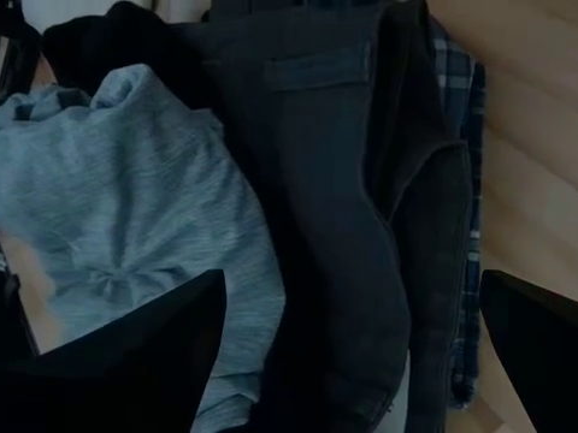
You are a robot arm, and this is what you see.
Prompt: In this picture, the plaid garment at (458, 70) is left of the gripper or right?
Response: Right!

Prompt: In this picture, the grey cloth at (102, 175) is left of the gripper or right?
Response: Left!

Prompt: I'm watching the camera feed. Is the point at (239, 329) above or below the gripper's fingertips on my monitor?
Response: In the image, the point at (239, 329) is below the gripper's fingertips.

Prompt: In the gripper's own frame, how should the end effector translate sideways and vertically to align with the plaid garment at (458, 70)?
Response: It's 0.059 meters right and 0.057 meters up.

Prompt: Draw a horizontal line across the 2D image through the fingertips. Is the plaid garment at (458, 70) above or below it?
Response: The plaid garment at (458, 70) appears above the fingertips in the 2D image.

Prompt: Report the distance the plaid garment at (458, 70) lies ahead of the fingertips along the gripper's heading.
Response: 0.111 meters along the approach axis.

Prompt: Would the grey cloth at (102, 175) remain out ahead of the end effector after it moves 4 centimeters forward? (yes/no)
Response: Yes

